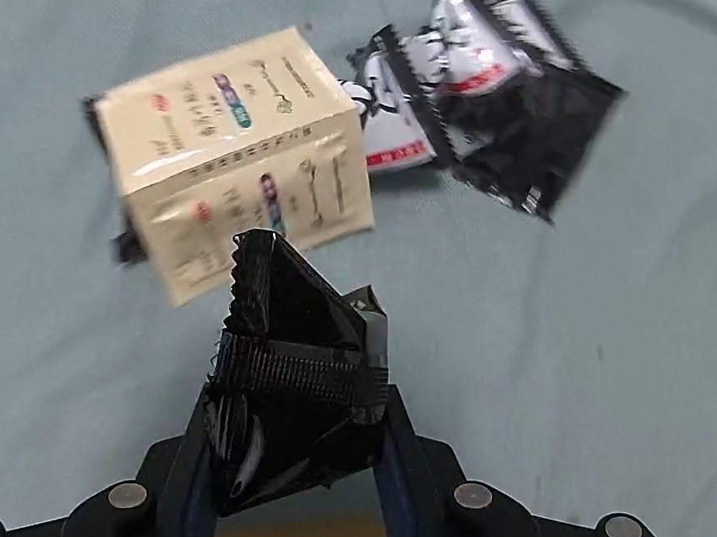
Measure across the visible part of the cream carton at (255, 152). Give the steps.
True size ≈ 7.9 cm
Opposite edges: (122, 207), (358, 111)
Size in pixels = √((358 − 122)² + (207 − 111)²) = 255 px
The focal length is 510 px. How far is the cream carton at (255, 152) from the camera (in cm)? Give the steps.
Depth = focal length × true size ÷ size in pixels = 510 × 7.9 ÷ 255 = 15.8 cm
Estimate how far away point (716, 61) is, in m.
0.263
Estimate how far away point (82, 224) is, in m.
0.168
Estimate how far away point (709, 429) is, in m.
0.213
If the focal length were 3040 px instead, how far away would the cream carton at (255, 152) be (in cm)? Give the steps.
Depth = focal length × true size ÷ size in pixels = 3040 × 7.9 ÷ 255 = 94.2 cm
